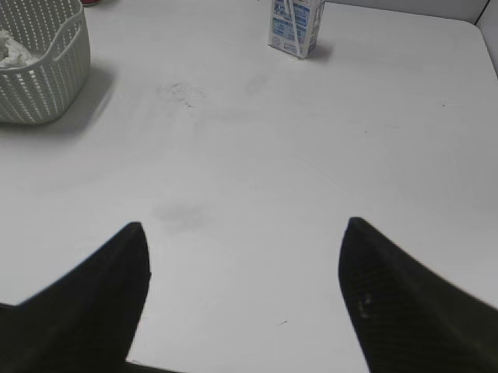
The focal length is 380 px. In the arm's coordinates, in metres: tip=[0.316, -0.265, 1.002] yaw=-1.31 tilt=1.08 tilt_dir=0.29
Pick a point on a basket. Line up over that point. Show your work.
Basket: at (39, 91)
Where the gripper would land: below the picture
Gap right in the picture ≈ -0.205 m
Gap up in the picture ≈ 0.243 m
Picture right, in the arm's axes = (cos(yaw), sin(yaw)) = (cos(-1.31), sin(-1.31)) = (0.258, -0.966)
Picture up, in the arm's axes = (-sin(yaw), cos(yaw)) = (0.966, 0.258)
Move = gap right · picture right + gap up · picture up = -0.205 · (0.258, -0.966) + 0.243 · (0.966, 0.258) = (0.182, 0.261) m
New position = tip + move = (0.316, -0.265) + (0.182, 0.261) = (0.498, -0.004) m
Distance to move = √(0.182² + 0.261²) = 0.318 m
Already lined up (within 0.02 m)? 0.318 ≥ 0.02, so no
